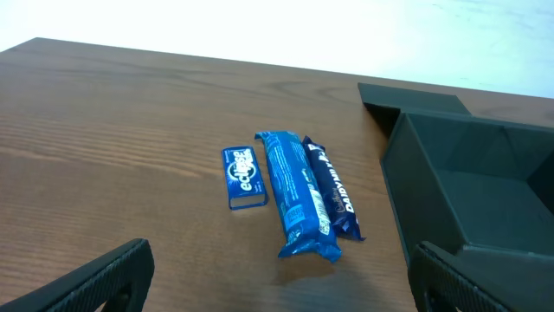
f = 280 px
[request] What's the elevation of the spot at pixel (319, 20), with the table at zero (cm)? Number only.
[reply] 9.2
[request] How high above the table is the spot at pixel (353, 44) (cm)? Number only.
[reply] 5.6
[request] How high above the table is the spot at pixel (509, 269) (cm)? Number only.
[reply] 7.0
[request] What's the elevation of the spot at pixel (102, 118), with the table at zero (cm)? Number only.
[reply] 0.0
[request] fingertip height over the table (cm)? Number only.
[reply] 15.1
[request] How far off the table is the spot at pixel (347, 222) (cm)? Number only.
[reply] 2.6
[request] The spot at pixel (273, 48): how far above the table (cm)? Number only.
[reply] 2.9
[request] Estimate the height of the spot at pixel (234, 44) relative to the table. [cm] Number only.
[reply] 2.8
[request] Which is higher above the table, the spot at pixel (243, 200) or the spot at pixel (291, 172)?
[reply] spot at pixel (291, 172)
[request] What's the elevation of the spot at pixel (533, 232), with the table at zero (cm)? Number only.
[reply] 0.0
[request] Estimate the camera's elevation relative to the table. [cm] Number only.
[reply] 23.8
